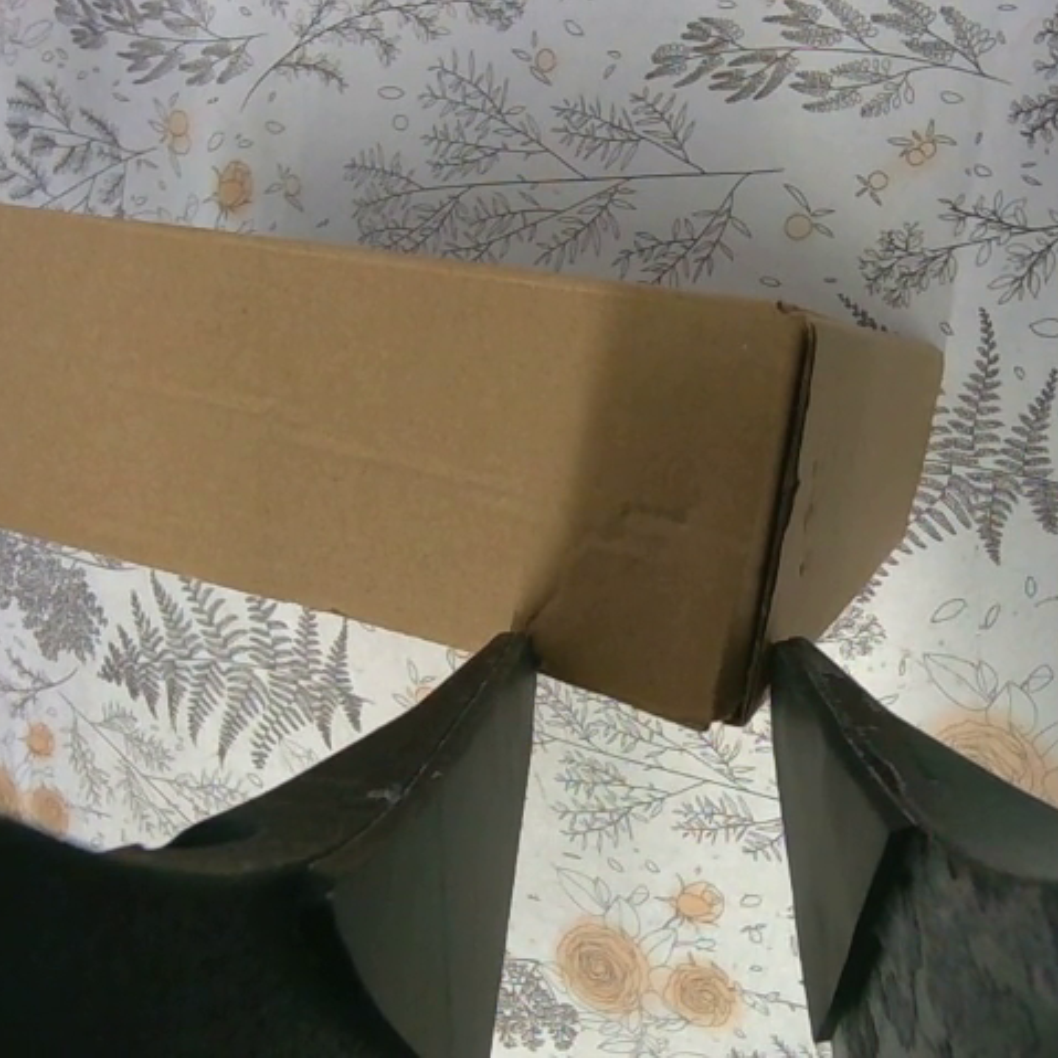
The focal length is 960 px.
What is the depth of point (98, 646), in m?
0.458
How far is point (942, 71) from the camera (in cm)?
28.2
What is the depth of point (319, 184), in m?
0.368
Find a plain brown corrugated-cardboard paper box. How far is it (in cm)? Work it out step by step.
Location: (458, 451)
Opposite edges: (246, 588), (335, 250)
Span in the image = sqrt((335 - 246)^2 + (588 - 250)^2) = 350 px
Physical span ≈ 5.8 cm
Distance = focal length * physical span / span in the image = 960 * 5.8 / 350 = 15.9 cm
